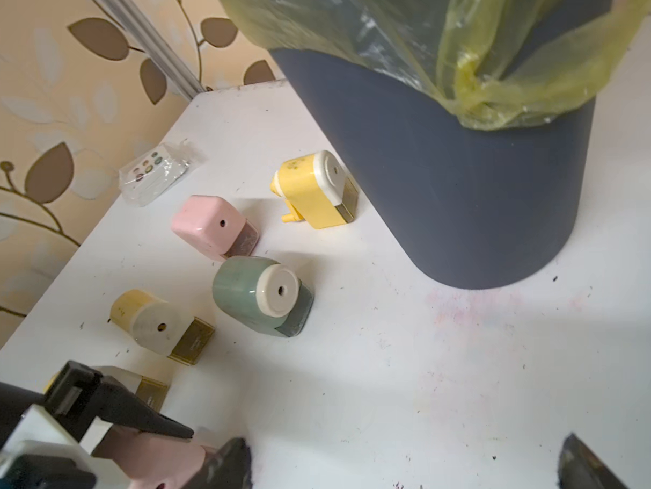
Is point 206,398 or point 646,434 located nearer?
point 646,434

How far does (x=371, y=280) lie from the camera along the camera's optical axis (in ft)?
1.315

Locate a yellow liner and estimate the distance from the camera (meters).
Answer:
(493, 26), 0.133 meters

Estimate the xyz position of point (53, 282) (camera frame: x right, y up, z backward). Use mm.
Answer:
(-454, -64, -744)

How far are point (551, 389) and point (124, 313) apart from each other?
0.423m

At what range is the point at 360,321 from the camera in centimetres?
37.8

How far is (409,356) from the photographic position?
33.0 centimetres

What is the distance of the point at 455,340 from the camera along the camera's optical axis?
31.4 centimetres

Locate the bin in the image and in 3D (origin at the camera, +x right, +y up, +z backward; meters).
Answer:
(466, 181), at (0.091, 0.037, -0.217)

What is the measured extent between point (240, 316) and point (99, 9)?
2.487ft

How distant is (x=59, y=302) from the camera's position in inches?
27.47

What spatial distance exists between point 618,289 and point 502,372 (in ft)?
0.393

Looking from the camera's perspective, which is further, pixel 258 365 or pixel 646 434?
pixel 258 365

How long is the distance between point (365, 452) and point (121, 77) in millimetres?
870

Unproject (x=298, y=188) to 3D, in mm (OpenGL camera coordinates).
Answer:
(-25, 58, -429)

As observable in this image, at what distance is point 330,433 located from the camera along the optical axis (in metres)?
0.332

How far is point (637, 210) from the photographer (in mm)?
284

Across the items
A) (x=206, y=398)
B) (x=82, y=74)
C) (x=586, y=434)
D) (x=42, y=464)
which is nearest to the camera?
(x=42, y=464)

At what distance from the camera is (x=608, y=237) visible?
0.286 m
